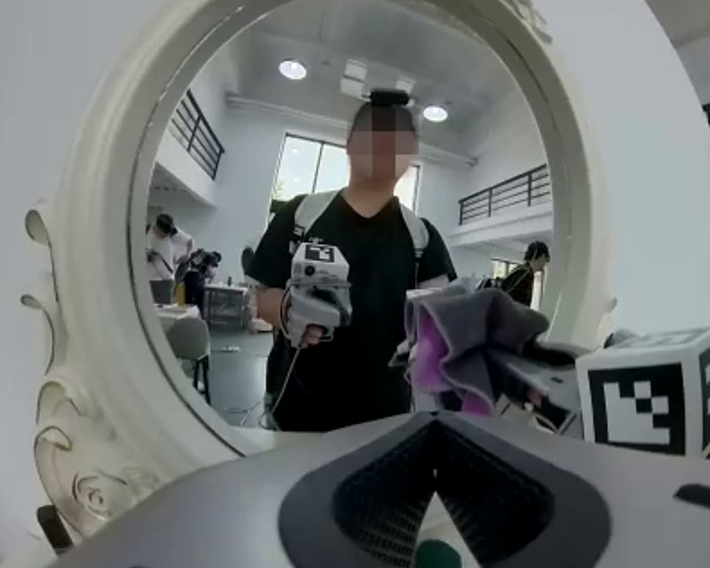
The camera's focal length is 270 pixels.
Prompt: How far is the surface at 630,117 located from the cloth seen at 471,338, in m?
Response: about 0.472 m

Prompt: Depth of the surface at 640,324 from the viewer, in m?
Response: about 0.268 m

Prompt: I'd like the distance from the camera to the surface at 511,47. (in m)
Response: about 0.248 m

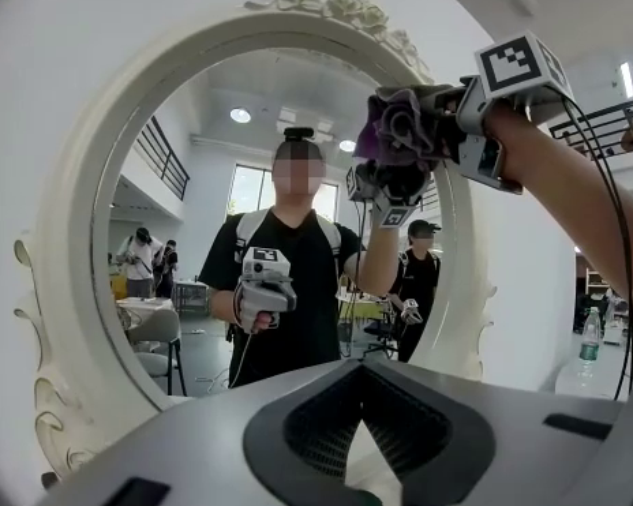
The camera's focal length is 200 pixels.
Prompt: How far is the surface at 471,265 located from the surface at 321,383, in m?
Response: about 0.277 m

Prompt: Depth of the cloth seen at 396,132 from the viewer, in m?
Response: about 0.262 m

Prompt: I'd like the distance from the camera to the surface at 479,321. (in m)
Response: about 0.241 m

